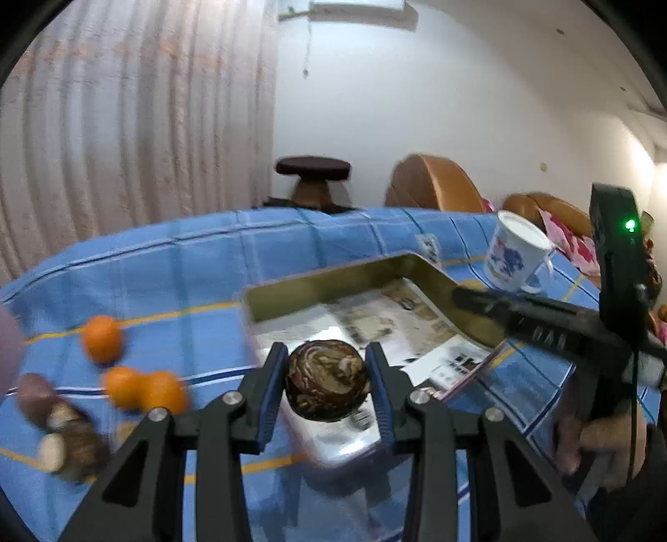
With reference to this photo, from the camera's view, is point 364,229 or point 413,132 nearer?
point 364,229

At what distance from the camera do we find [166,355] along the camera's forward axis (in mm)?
187

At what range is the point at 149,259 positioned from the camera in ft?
0.734

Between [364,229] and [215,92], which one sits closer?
[364,229]

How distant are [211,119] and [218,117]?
0.106m

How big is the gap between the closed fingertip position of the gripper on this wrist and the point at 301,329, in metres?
0.104

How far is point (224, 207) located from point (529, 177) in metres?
3.120

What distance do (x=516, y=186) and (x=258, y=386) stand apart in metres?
3.164

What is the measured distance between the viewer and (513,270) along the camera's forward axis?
29.5 cm

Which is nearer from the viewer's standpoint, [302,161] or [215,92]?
[215,92]

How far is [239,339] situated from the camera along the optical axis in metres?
0.216

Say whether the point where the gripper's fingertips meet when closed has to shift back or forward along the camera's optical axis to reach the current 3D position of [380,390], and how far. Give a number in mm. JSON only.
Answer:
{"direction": "back", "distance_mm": 45}

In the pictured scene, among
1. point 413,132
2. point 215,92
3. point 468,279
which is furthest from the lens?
point 413,132

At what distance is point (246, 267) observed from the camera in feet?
0.840

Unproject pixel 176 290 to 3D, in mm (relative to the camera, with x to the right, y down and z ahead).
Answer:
(-154, 5, 229)

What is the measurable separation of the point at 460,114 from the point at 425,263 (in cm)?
250.1

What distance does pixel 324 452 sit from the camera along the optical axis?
14.4 centimetres

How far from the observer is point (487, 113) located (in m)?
1.712

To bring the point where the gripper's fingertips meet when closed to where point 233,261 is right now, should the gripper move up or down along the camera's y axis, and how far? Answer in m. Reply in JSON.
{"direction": "up", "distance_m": 0.060}

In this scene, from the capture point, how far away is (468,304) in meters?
0.170

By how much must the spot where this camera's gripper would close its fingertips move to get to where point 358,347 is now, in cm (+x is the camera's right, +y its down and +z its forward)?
(2.9, 2.1, 9.1)

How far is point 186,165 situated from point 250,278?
125.8 centimetres

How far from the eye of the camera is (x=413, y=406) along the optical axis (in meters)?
0.071

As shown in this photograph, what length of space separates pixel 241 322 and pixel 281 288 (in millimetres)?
55

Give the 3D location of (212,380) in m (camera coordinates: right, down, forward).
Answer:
(-0.090, 0.076, 0.178)

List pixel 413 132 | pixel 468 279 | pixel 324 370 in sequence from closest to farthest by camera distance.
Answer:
pixel 324 370
pixel 468 279
pixel 413 132

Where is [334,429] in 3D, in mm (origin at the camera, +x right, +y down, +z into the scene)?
(5, 101, 158)
